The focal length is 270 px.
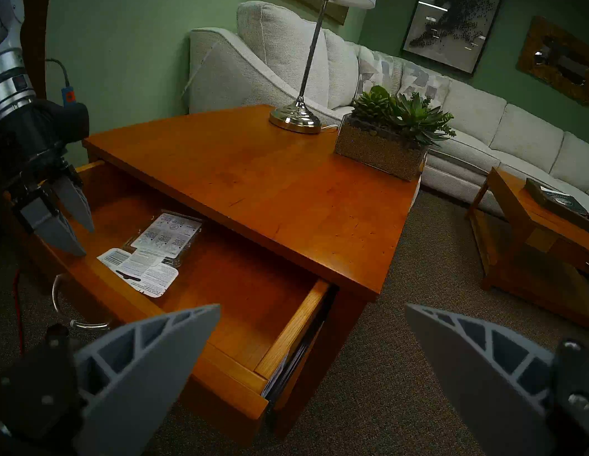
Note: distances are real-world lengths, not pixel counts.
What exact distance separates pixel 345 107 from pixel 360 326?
5.005 ft

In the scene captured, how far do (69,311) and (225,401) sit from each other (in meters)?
0.91

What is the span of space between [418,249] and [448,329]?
1563 mm

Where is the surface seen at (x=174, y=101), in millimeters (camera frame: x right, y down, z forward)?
(-484, -509, 1055)

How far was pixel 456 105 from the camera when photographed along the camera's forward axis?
92.83 inches

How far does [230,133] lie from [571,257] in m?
1.60

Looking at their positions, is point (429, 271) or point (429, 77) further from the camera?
point (429, 77)

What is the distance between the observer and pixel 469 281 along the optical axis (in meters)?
1.34

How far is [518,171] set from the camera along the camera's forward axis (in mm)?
1865

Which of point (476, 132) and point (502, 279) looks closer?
point (502, 279)

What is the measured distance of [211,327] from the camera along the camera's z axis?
0.10 m

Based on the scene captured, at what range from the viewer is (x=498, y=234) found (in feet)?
5.51

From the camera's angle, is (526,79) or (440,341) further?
(526,79)

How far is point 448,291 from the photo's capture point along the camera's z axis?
4.060 feet

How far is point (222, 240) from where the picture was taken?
1.514 ft

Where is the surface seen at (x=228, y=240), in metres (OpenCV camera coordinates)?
(-0.113, 0.021, 0.464)

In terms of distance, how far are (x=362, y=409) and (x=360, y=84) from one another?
6.716ft

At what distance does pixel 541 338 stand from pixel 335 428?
1.17 m

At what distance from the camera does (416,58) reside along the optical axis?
2.50 metres

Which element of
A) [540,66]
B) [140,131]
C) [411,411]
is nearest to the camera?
[140,131]

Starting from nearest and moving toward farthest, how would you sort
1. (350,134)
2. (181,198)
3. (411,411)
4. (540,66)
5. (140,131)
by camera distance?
(181,198) < (140,131) < (350,134) < (411,411) < (540,66)

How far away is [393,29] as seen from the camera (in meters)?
2.46

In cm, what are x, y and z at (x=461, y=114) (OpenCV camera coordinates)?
(158.4, -110.2, 235.8)
